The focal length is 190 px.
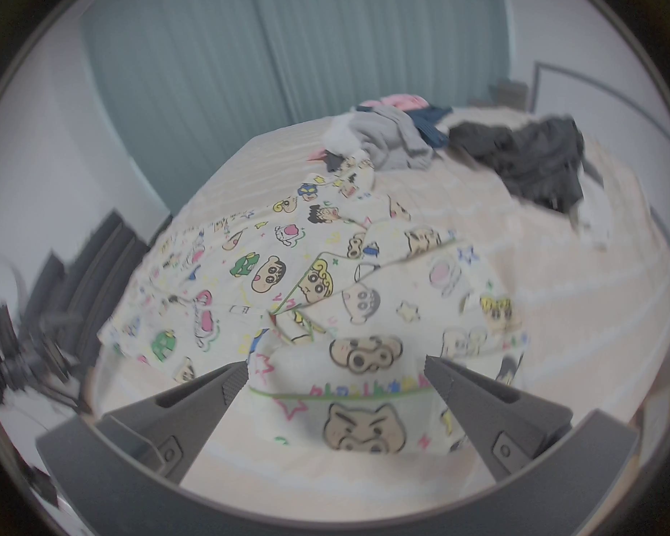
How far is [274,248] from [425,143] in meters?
0.36

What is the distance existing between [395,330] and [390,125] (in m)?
0.40

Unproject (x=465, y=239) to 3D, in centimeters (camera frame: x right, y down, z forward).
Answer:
(15.1, -3.3, 19.0)

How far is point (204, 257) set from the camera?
0.30 metres

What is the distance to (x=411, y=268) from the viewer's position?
0.20 m

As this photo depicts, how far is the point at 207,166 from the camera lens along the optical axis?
1346 mm

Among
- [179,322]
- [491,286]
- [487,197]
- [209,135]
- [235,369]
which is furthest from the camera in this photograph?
[209,135]

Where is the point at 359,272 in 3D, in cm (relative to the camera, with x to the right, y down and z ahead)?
(2.8, 0.5, 20.5)

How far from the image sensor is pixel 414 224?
0.21 metres

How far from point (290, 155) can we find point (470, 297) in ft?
2.00

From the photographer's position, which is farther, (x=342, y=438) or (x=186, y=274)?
(x=186, y=274)

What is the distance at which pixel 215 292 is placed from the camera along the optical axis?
0.24m

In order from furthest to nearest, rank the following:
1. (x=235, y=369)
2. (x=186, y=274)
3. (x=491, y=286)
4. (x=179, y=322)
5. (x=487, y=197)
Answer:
(x=186, y=274), (x=487, y=197), (x=179, y=322), (x=491, y=286), (x=235, y=369)

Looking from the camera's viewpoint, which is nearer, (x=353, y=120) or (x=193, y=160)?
(x=353, y=120)

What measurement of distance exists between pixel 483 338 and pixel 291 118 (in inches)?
61.52

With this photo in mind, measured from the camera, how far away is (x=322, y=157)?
1.498 feet

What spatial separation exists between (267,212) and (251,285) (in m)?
0.16

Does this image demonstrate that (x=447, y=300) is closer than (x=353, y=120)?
Yes

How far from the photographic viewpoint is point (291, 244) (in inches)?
9.72

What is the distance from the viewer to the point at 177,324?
0.20 metres

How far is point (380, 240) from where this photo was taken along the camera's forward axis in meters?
0.21

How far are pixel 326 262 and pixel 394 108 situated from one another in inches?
15.91

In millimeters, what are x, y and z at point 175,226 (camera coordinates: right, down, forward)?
(-483, -126, 452)
